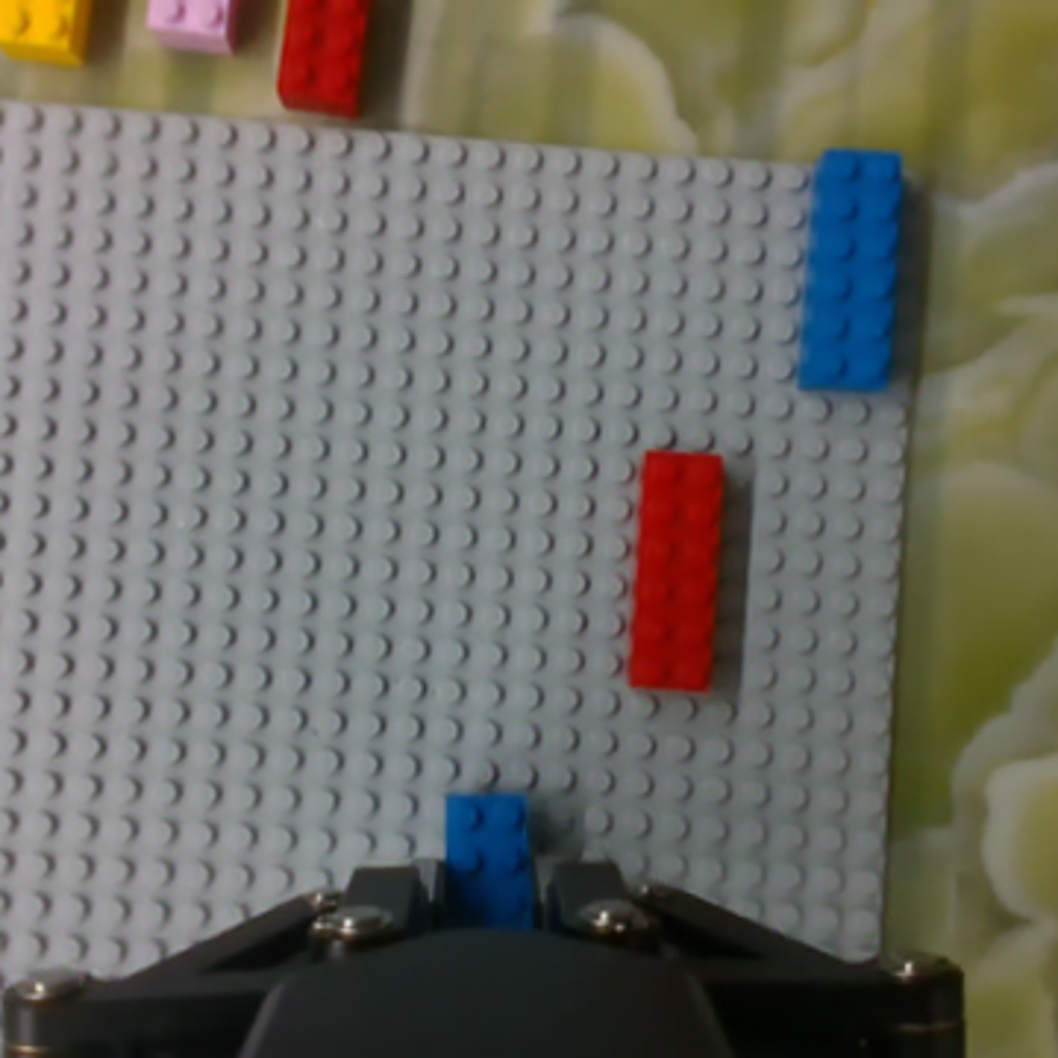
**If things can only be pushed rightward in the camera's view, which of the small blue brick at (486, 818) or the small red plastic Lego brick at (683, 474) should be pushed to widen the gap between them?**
the small red plastic Lego brick

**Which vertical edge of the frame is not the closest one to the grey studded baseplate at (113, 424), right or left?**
right

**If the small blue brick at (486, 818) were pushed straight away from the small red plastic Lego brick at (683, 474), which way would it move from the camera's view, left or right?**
left

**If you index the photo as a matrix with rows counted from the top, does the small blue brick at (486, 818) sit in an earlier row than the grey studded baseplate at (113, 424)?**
no

